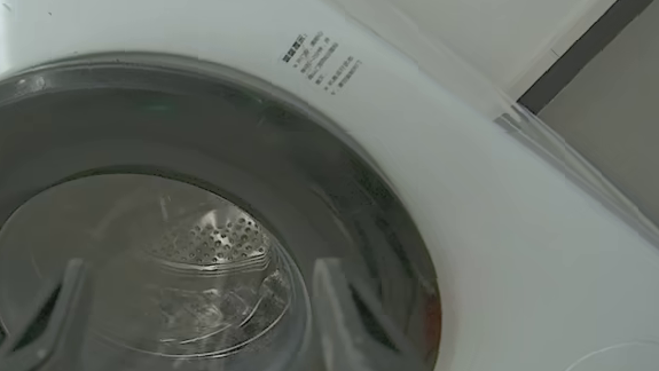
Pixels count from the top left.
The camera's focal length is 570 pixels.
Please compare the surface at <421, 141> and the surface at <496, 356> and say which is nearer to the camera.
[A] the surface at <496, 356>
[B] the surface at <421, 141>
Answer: B
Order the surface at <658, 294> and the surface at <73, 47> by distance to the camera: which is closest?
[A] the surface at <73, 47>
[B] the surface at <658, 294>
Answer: A
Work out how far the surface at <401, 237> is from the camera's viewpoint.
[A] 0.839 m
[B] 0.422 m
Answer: B
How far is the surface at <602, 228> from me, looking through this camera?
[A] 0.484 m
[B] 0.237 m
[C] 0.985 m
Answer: A
